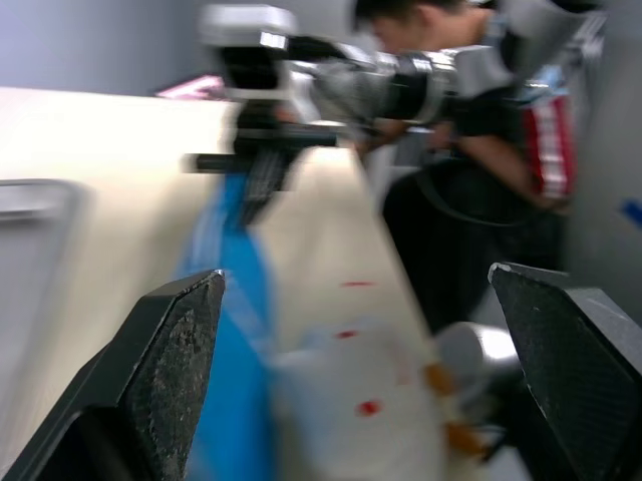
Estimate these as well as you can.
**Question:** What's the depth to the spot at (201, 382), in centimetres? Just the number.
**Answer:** 8

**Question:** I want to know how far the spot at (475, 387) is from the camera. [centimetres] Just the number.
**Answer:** 37

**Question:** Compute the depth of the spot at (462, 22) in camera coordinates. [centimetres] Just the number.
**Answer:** 87

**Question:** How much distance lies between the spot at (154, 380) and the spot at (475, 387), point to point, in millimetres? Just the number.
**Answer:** 374

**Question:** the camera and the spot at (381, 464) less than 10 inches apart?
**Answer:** Yes.

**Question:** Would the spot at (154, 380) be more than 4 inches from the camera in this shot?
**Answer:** No.

